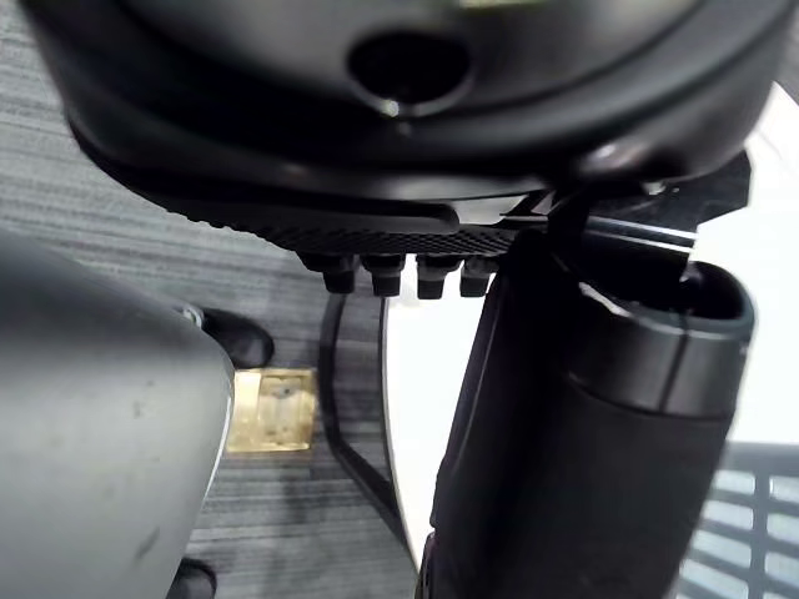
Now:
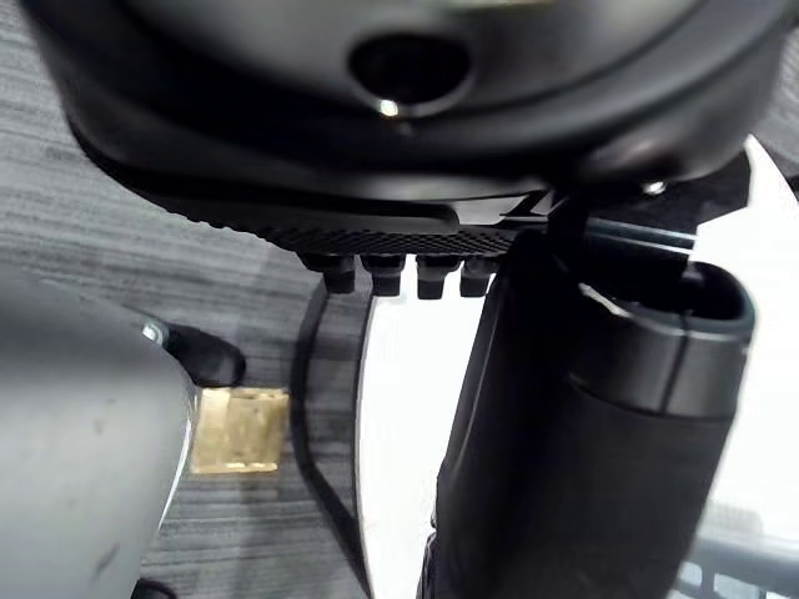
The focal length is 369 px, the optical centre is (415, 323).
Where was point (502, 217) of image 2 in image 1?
on the gripper
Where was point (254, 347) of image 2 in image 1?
[281, 331]
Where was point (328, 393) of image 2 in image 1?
[355, 373]
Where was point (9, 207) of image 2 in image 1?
[49, 202]
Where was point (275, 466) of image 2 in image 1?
[307, 445]
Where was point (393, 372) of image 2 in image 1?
[416, 317]
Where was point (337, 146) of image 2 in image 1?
on the gripper
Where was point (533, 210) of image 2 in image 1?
on the gripper
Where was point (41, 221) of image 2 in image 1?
[79, 214]
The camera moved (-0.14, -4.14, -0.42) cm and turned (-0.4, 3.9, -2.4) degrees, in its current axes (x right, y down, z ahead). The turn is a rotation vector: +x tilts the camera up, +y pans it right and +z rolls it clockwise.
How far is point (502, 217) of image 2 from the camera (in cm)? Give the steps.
Same point in image 1: it moves with the camera, so can't triangulate
Estimated depth ≈ 6.5 cm
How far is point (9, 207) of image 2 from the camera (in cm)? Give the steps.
Same point in image 1: (49, 202)
Lens distortion: too large to triangulate
Estimated depth ≈ 47.3 cm
